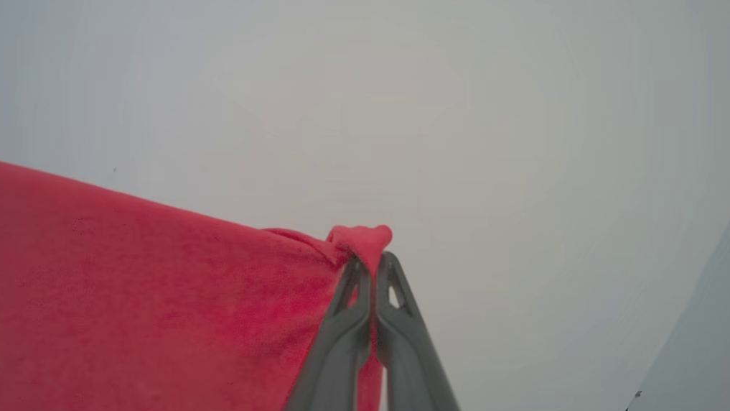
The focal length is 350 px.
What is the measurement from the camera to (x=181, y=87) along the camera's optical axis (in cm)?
46.9

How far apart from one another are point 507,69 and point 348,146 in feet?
0.699

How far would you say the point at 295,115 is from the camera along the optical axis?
0.458 metres

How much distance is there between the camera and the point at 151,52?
0.457m

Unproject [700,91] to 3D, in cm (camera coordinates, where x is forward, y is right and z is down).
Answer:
(37.9, 38.0, -12.9)

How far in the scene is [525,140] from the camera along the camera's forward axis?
425 mm

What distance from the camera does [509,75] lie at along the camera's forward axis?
0.415 metres

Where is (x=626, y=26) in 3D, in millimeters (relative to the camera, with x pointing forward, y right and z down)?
(382, 296, -202)

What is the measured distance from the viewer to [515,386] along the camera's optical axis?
47.8 cm

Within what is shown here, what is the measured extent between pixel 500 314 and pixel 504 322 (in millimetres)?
12

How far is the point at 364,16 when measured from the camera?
1.380 ft

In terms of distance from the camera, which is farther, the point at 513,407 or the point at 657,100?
the point at 513,407

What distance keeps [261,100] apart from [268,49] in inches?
2.45

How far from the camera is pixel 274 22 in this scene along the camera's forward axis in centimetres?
42.7

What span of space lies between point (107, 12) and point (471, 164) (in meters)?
0.499

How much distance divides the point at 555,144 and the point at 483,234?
5.47 inches

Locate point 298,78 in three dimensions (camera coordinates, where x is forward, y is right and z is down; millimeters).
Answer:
(444, -83, -160)

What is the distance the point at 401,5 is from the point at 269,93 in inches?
7.68

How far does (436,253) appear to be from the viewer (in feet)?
1.528
